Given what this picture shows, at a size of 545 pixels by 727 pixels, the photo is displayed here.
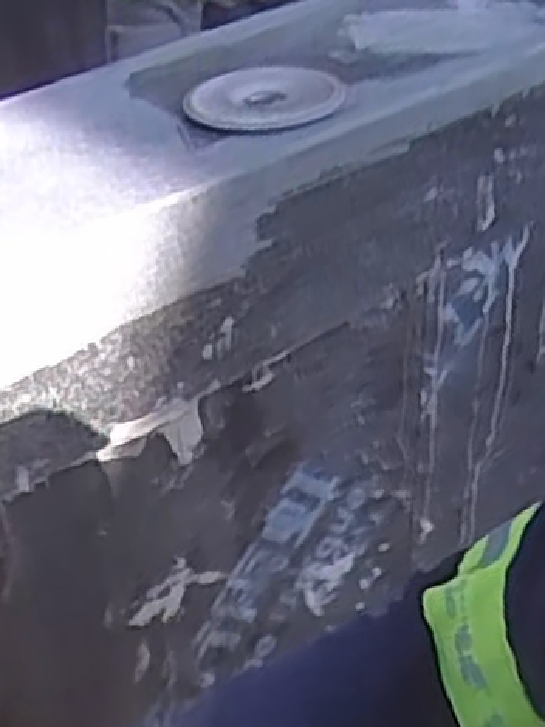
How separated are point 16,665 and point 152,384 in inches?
8.95

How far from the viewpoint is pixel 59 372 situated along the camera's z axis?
1.966ft

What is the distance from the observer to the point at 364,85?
68.9 centimetres

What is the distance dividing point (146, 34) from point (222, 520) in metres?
0.432

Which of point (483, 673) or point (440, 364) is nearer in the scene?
point (483, 673)

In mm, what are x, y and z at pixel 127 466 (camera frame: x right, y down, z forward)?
(-93, 66, 698)

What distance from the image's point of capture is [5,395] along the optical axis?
57.8 centimetres

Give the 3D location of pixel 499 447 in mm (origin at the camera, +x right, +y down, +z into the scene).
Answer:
(200, 76, 987)

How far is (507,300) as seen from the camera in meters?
0.896

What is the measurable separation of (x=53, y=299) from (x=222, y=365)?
5.79 inches

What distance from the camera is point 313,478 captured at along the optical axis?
840 mm

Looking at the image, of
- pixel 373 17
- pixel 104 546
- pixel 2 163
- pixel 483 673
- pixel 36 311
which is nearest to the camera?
pixel 483 673

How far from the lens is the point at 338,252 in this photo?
2.298 ft

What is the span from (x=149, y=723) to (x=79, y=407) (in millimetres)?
330

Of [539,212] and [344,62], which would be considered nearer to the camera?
[344,62]

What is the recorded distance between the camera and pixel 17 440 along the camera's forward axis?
23.64 inches

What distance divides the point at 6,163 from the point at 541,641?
426 mm

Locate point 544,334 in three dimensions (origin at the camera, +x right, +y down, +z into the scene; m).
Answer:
(0.229, -0.023, 0.956)

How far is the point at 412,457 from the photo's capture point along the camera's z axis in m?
0.912

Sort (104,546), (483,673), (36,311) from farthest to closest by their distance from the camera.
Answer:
1. (104,546)
2. (36,311)
3. (483,673)

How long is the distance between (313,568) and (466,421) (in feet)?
0.597

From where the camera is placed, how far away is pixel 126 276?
23.41 inches

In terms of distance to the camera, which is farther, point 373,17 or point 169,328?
point 373,17
